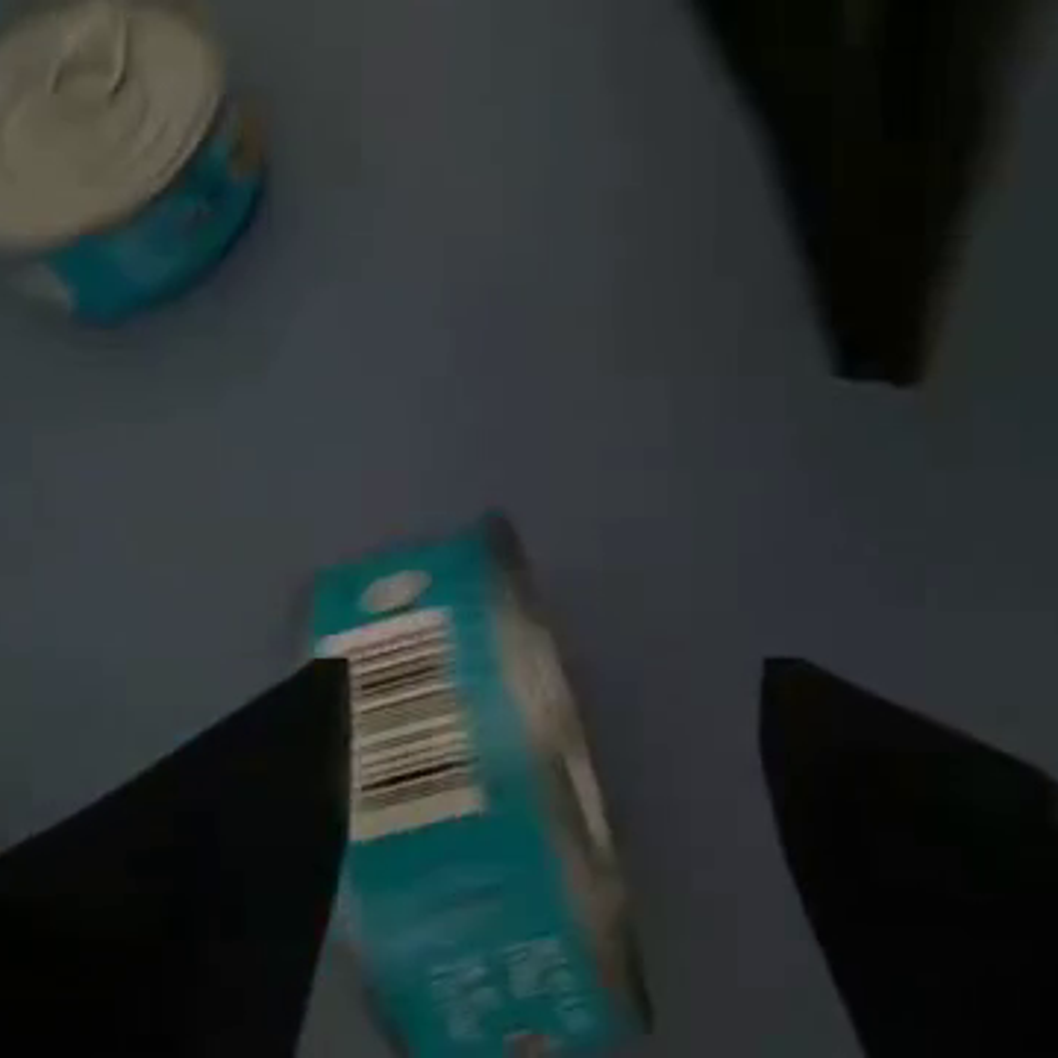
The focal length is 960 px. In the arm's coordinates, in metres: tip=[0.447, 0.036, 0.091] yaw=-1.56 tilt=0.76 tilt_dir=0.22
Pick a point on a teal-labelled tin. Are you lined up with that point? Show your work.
Teal-labelled tin: pixel (471, 930)
Going straight down, the gripper lands at: (562, 718)
Offset right in the picture ≈ -0.012 m
Offset up in the picture ≈ -0.024 m
Picture right, in the arm's axes = (cos(yaw), sin(yaw)) = (cos(-1.56), sin(-1.56)) = (0.011, -1.000)
Picture up, in the arm's axes = (-sin(yaw), cos(yaw)) = (1.000, 0.011)
Move = offset right × picture right + offset up × picture up = -0.012 × (0.011, -1.000) + (-0.024) × (1.000, 0.011) = (-0.024, 0.012) m
Goal = tip + move = (0.447, 0.036) + (-0.024, 0.012) = (0.423, 0.048) m
Length of the move = √((-0.024)² + 0.012²) = 0.027 m
Lined up (within 0.02 m)? 0.027 ≥ 0.02, so no
